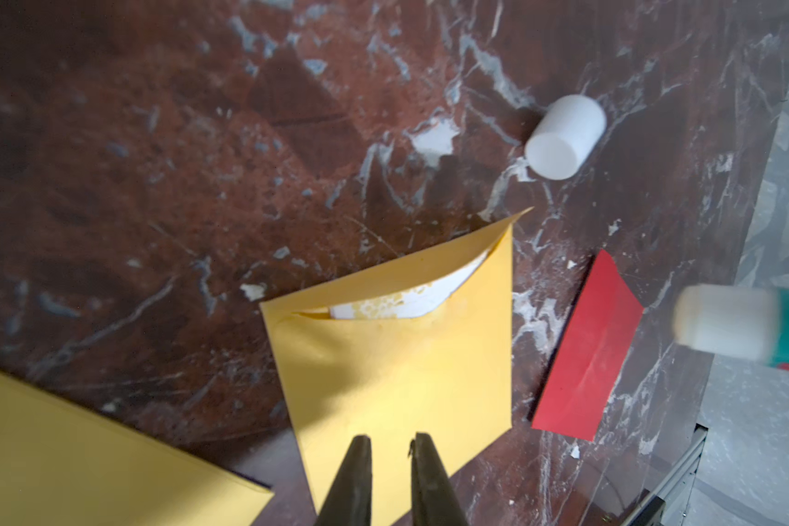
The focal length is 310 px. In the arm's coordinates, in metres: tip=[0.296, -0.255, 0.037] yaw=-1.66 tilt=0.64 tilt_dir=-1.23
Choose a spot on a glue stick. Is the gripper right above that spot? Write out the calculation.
Glue stick: pixel (755, 330)
Where the gripper would land: (356, 410)
Error right in the picture ≈ 0.091 m
Error up in the picture ≈ 0.034 m
Picture right, in the arm's axes = (cos(yaw), sin(yaw)) = (cos(-1.66), sin(-1.66)) = (-0.089, -0.996)
Picture up, in the arm's axes = (-sin(yaw), cos(yaw)) = (0.996, -0.089)
Move = error right · picture right + error up · picture up = 0.091 · (-0.089, -0.996) + 0.034 · (0.996, -0.089) = (0.026, -0.094) m
Target = tip + move = (0.296, -0.255) + (0.026, -0.094) = (0.322, -0.349) m
Length of the move = √(0.026² + (-0.094)²) = 0.098 m
Lined up (within 0.02 m)? 0.098 ≥ 0.02, so no
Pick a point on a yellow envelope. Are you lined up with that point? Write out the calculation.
Yellow envelope: pixel (397, 364)
Where the gripper would land: (356, 410)
Error right in the picture ≈ 0.017 m
Error up in the picture ≈ 0.013 m
Picture right, in the arm's axes = (cos(yaw), sin(yaw)) = (cos(-1.66), sin(-1.66)) = (-0.089, -0.996)
Picture up, in the arm's axes = (-sin(yaw), cos(yaw)) = (0.996, -0.089)
Move = error right · picture right + error up · picture up = 0.017 · (-0.089, -0.996) + 0.013 · (0.996, -0.089) = (0.011, -0.018) m
Target = tip + move = (0.296, -0.255) + (0.011, -0.018) = (0.307, -0.273) m
Length of the move = √(0.011² + (-0.018)²) = 0.021 m
Lined up (within 0.02 m)? 0.021 ≥ 0.02, so no
